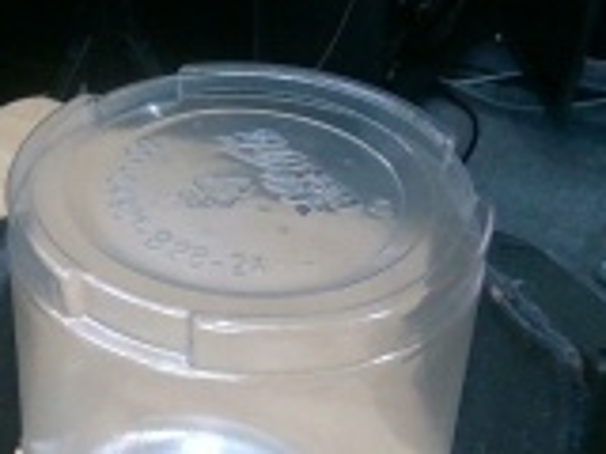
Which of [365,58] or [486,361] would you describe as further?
[365,58]

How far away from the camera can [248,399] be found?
76mm

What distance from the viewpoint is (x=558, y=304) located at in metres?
0.088

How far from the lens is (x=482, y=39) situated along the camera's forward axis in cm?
217.7

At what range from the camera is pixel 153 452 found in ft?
0.258

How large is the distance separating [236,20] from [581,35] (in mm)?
627

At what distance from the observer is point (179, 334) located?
0.237ft

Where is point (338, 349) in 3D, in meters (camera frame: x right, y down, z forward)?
(0.003, 0.011, 0.075)

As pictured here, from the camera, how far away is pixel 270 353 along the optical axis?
0.241 feet

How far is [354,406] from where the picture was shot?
79mm

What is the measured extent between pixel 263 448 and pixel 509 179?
170.2cm

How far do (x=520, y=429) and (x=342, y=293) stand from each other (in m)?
0.025

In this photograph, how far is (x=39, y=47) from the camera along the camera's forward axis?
4.612 ft

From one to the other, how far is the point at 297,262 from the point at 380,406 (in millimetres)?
16

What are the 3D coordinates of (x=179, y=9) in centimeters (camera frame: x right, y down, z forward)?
(-22.7, -39.8, 149.9)

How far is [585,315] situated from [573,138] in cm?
188.2

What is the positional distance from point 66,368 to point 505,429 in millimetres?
46

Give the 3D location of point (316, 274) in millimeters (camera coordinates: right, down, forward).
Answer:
(1, 4, 78)

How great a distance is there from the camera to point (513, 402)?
88 mm
